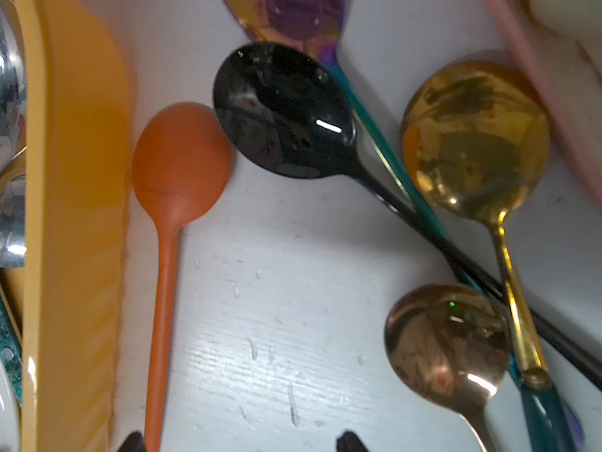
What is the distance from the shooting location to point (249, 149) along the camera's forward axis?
0.136m

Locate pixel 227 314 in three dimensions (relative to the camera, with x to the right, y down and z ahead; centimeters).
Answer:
(-3.2, 3.5, 16.1)

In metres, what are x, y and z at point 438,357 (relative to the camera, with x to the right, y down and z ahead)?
(0.042, 0.039, 0.134)

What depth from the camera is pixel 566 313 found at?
0.489 feet

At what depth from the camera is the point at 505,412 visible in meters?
0.155

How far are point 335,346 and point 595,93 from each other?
0.114 metres

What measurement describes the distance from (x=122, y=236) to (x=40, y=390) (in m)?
0.066

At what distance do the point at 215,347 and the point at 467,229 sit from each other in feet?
0.350

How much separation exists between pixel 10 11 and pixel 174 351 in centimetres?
14.1

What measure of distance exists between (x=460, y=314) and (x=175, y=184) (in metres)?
0.104

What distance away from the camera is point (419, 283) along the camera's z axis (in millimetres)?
152

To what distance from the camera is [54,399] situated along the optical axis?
0.364ft

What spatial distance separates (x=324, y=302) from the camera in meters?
0.157

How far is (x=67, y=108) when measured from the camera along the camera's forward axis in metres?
0.099

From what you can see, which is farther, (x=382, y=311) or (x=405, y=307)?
(x=382, y=311)

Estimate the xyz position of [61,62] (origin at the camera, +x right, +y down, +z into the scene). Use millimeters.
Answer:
(-64, -41, 94)

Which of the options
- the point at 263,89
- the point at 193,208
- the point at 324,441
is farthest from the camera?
the point at 324,441

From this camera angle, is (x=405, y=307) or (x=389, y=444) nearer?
(x=405, y=307)

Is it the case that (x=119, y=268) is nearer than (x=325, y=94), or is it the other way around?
(x=325, y=94)

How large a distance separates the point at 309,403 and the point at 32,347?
108 mm

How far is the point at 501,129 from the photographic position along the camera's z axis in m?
0.128

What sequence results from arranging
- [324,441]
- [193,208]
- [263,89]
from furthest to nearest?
[324,441] → [193,208] → [263,89]

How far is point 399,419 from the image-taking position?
16.0 cm
